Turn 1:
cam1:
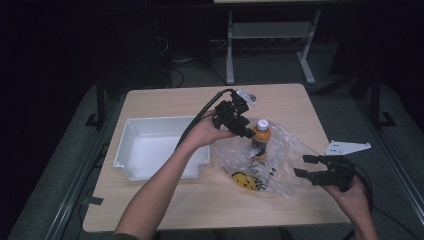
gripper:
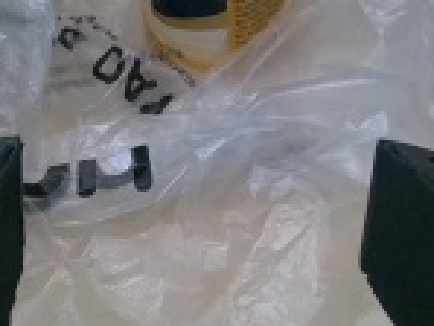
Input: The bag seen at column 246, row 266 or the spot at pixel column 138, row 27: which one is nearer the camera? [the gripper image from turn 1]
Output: The bag seen at column 246, row 266 sits closer.
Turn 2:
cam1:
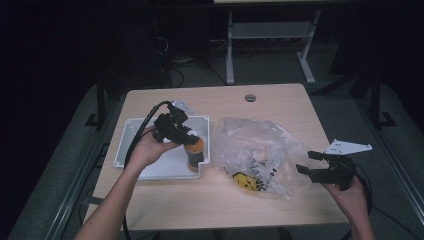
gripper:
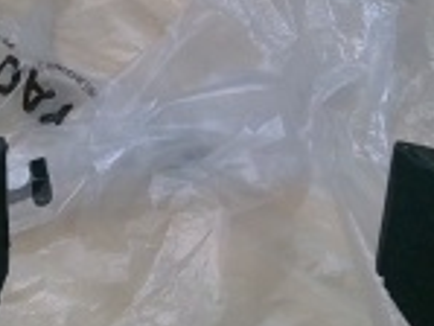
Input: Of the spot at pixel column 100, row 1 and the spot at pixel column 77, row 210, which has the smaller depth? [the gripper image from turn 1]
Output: The spot at pixel column 77, row 210, I think.
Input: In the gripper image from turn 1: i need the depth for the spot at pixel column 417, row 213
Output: 4 inches or so.
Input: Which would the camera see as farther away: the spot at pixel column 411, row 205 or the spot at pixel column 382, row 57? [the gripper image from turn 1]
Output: Probably the spot at pixel column 382, row 57.
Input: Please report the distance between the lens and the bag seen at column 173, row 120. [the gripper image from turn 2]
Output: 8 inches, roughly.
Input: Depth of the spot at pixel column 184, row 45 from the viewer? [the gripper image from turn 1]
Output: Approximately 9 inches.
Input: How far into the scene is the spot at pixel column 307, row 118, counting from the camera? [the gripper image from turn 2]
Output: I'd say 8 inches.
